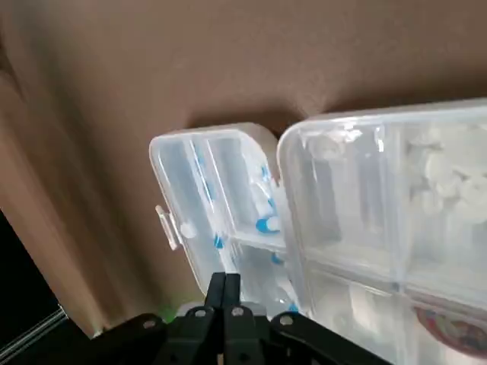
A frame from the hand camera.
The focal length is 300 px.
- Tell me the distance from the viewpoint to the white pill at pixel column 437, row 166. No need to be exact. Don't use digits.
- seventy-seven millimetres
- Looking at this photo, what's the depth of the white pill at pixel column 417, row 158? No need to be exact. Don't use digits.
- seventy-nine millimetres
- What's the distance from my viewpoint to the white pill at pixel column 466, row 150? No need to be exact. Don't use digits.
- seventy-one millimetres
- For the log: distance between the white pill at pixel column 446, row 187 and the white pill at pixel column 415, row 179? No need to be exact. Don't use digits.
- seven millimetres
